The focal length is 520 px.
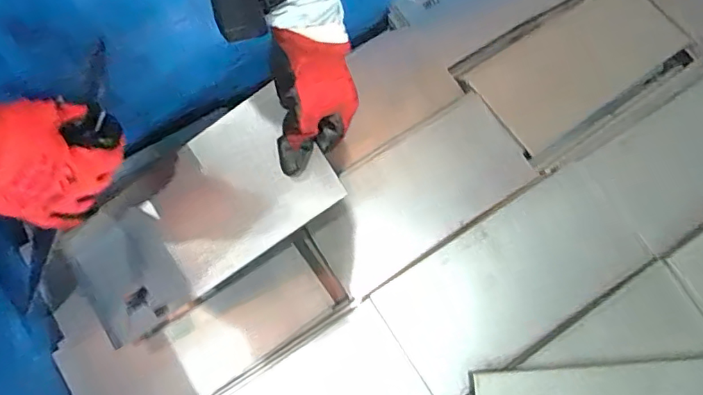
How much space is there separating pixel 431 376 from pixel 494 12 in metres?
0.509

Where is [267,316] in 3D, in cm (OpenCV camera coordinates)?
(-8.5, 12.0, 52.5)

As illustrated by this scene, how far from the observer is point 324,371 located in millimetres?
497

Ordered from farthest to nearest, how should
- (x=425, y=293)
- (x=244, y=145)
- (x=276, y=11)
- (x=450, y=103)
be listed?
1. (x=450, y=103)
2. (x=425, y=293)
3. (x=244, y=145)
4. (x=276, y=11)

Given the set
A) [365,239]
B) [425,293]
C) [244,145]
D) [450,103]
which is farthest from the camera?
[450,103]

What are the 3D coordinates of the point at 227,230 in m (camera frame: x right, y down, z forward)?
(-0.109, 0.029, 0.460)

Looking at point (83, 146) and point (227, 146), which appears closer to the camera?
point (83, 146)

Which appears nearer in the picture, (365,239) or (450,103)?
(365,239)

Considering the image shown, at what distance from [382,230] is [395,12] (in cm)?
33.5

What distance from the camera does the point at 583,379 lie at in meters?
0.476

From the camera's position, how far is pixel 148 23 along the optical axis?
18.88 inches

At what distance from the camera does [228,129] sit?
0.458 m

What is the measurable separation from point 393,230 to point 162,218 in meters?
0.242

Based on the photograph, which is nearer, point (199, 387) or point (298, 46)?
point (298, 46)

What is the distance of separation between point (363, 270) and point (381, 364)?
106 mm

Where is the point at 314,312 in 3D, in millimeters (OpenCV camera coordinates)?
(-37, 115, 519)

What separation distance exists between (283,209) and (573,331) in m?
0.299

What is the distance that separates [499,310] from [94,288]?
381mm

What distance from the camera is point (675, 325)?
490 mm

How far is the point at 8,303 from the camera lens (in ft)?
1.656

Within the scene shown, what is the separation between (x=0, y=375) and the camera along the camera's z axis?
442 millimetres

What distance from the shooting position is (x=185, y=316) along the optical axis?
531 millimetres

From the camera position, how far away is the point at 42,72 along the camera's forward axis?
0.450m
